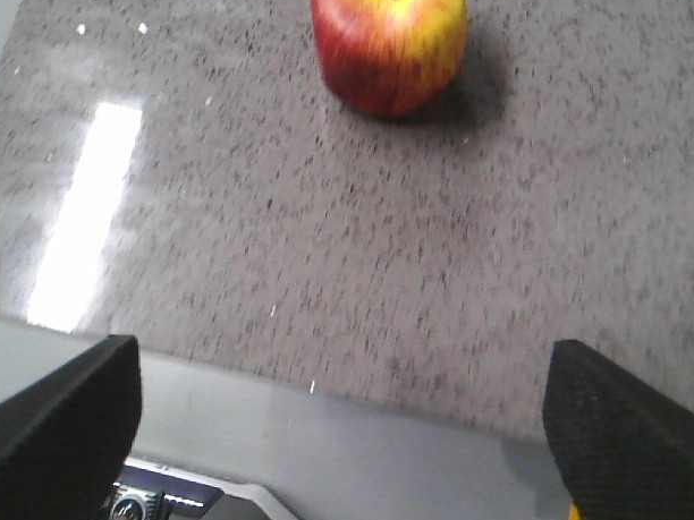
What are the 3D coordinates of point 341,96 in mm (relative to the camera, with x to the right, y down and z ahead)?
(-2, -76, 255)

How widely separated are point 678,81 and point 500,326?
0.16 meters

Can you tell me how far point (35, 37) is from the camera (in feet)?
0.91

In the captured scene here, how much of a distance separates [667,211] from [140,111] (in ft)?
0.84

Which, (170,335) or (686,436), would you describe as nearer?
(686,436)

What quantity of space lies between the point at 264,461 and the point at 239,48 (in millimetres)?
798

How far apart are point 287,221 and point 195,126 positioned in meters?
0.07

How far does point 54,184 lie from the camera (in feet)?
0.86

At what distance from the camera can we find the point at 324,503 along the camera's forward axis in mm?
1021

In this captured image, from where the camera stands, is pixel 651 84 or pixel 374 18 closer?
pixel 374 18

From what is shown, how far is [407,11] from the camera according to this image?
0.697 ft

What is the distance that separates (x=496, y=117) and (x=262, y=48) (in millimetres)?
121

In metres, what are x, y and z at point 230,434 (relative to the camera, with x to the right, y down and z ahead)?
(-0.196, 0.294, 0.963)

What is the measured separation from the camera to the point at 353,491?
1.02m

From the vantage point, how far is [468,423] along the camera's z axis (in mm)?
243

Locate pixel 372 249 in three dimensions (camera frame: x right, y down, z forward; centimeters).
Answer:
(1.2, -0.5, 25.8)

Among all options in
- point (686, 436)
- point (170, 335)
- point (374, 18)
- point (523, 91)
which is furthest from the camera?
point (523, 91)

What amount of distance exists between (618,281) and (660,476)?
0.662 feet

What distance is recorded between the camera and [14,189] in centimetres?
26.2

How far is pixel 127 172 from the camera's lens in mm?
264

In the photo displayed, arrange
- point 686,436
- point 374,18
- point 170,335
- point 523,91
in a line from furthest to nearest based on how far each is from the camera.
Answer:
point 523,91 → point 170,335 → point 374,18 → point 686,436

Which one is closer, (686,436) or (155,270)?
(686,436)

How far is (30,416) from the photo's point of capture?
8.3cm
